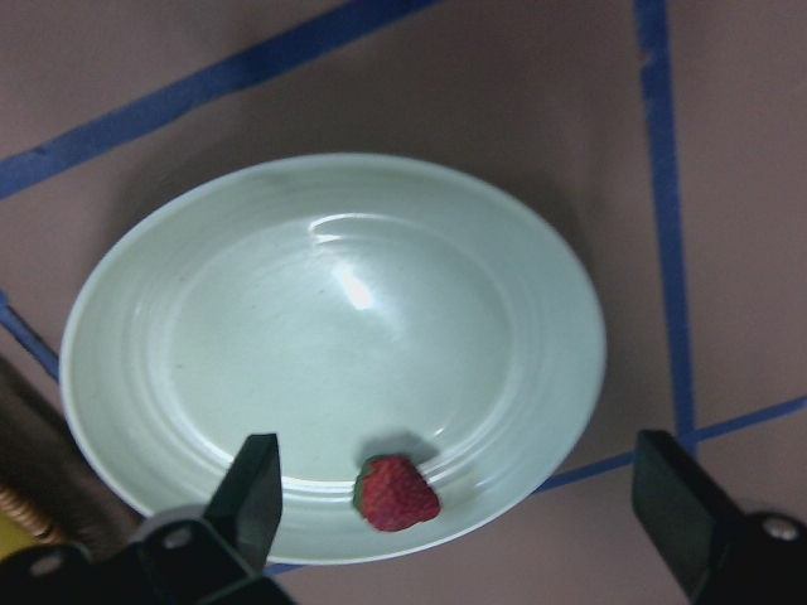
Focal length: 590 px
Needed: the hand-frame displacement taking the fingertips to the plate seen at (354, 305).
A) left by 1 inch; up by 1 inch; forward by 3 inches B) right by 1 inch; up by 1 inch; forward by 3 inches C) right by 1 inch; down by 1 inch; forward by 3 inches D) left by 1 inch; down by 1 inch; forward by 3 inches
A)
